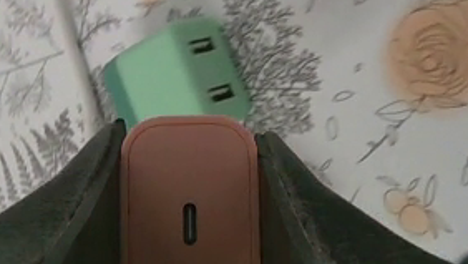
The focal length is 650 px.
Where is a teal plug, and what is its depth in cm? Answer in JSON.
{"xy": [181, 73], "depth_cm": 22.0}
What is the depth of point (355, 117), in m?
0.206
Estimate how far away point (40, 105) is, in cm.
33.7
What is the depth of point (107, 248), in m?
0.079
